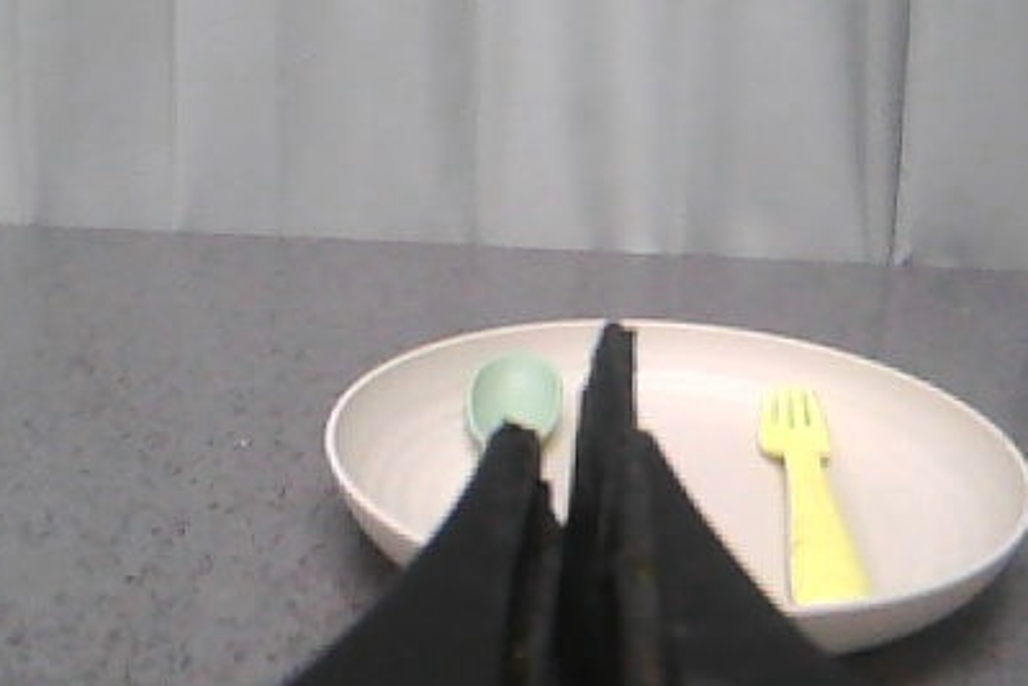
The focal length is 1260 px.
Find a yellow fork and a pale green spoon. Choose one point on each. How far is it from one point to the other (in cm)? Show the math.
Yellow fork: pixel (826, 569), depth ~ 35.9 cm
Pale green spoon: pixel (512, 389), depth ~ 46.6 cm
Gap in the image plane ~ 10.3 cm
Depth gap = 46.6 - 35.9 = 10.7 cm
Straight-line distance = sqrt(gap in the image plane**2 + depth gap**2) = sqrt(10.3**2 + 10.7**2) = 14.9 cm
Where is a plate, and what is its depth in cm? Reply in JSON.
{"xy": [934, 486], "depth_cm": 42.4}
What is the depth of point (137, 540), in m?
0.385
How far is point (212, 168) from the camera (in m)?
0.751
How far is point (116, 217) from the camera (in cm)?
75.7
